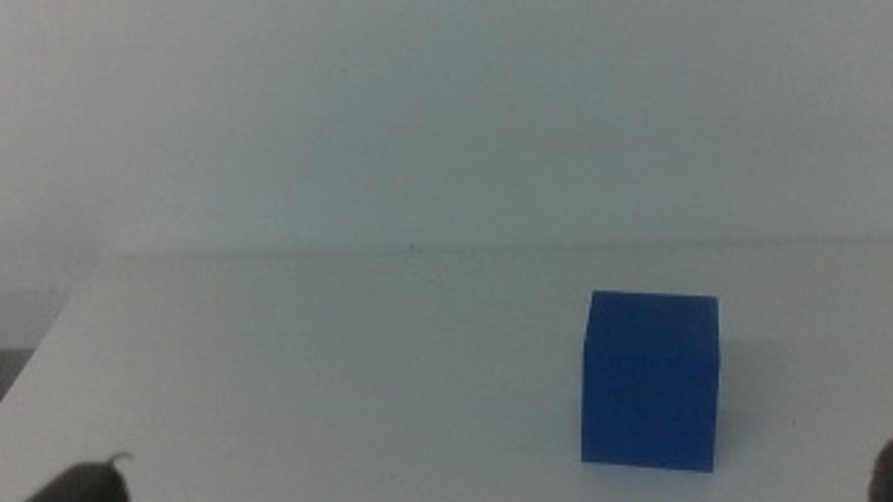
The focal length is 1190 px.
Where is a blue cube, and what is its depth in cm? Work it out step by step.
Pixel: (653, 334)
Opposite edges: (646, 465), (655, 294)
Span in the image = sqrt((655 - 646)^2 + (465 - 294)^2) = 171 px
Physical span ≈ 6.8 cm
Distance = focal length * physical span / span in the image = 1190 * 6.8 / 171 = 47.3 cm
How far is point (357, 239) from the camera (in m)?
0.644
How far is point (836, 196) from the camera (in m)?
0.628
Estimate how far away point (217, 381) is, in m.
0.533
